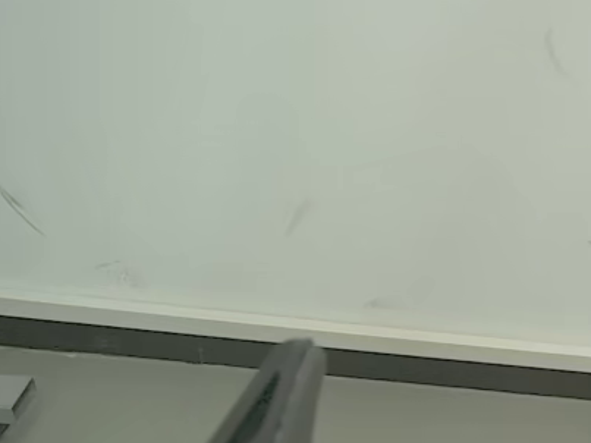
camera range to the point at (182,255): 0.74 m.
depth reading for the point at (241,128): 0.66 m.
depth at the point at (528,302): 0.69 m.
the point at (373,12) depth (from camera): 0.59 m.
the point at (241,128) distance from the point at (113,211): 0.16 m.
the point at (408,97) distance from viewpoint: 0.61 m.
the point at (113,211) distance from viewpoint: 0.73 m.
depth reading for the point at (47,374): 0.79 m.
